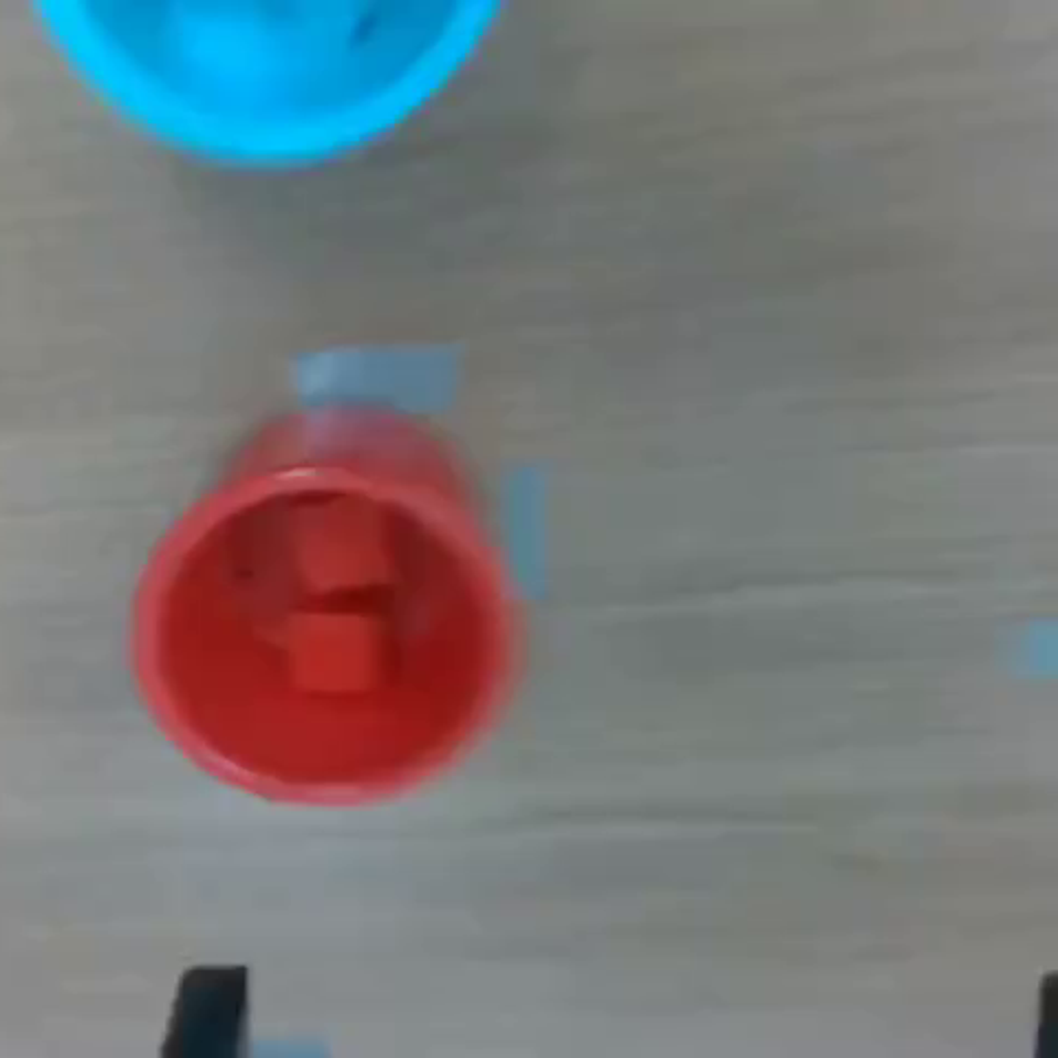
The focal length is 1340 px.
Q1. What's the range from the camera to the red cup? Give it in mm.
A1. Roughly 380 millimeters.

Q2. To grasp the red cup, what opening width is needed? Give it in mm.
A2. Roughly 94 millimeters.

